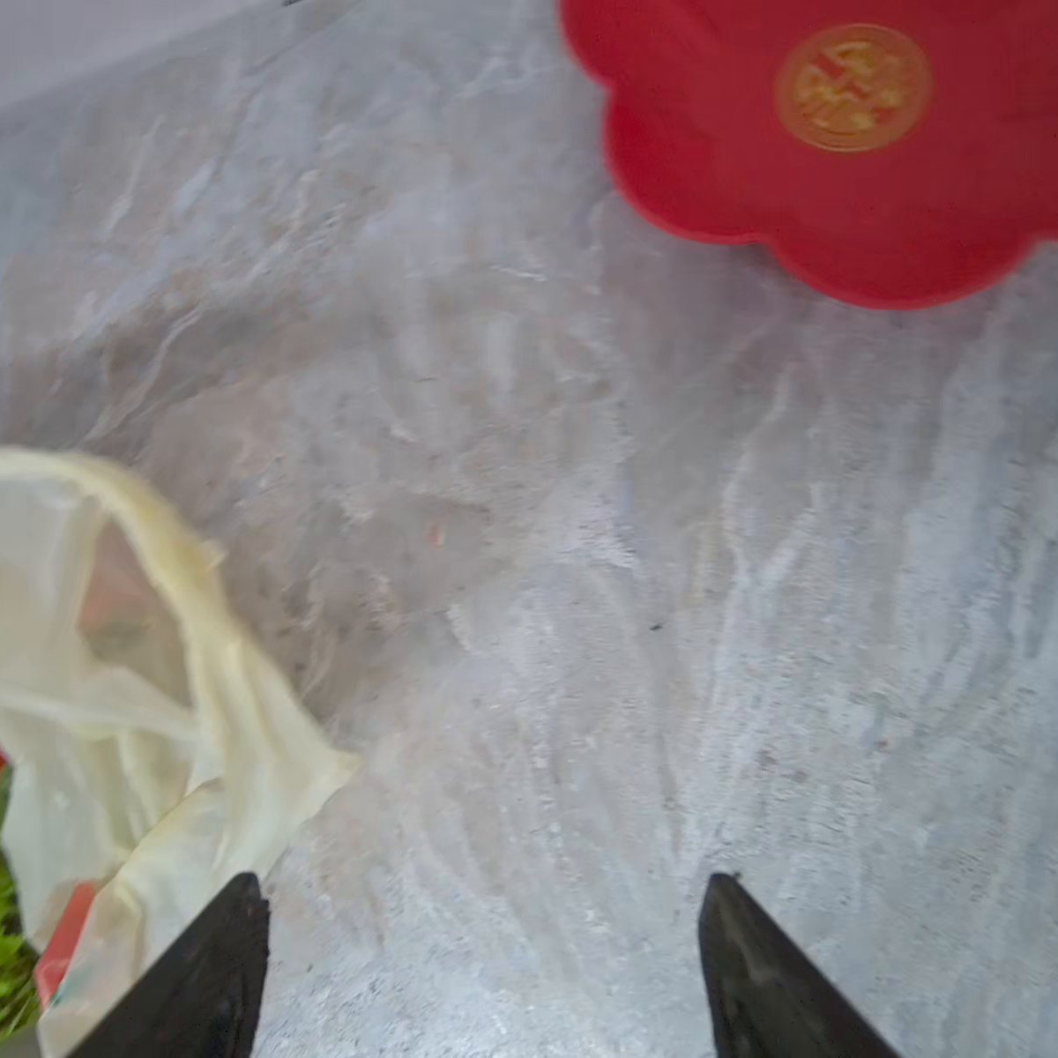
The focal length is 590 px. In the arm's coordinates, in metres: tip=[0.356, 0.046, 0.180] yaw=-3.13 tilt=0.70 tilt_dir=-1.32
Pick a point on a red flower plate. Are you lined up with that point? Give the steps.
Red flower plate: pixel (942, 211)
Where the gripper would land if lowered vertically: (562, 769)
Error right in the image: about 0.168 m
Error up in the image: about 0.220 m
Image right, in the arm's axes = (cos(yaw), sin(yaw)) = (cos(-3.13), sin(-3.13)) = (-1.000, -0.012)
Image up, in the arm's axes = (-sin(yaw), cos(yaw)) = (0.012, -1.000)
Move = error right * image right + error up * image up = 0.168 * (-1.000, -0.012) + 0.220 * (0.012, -1.000) = (-0.165, -0.222) m
Goal = tip + move = (0.356, 0.046) + (-0.165, -0.222) = (0.191, -0.176) m
Distance to move = sqrt((-0.165)^2 + (-0.222)^2) = 0.277 m
Lined up (within 0.02 m)? 0.277 >= 0.02, so no
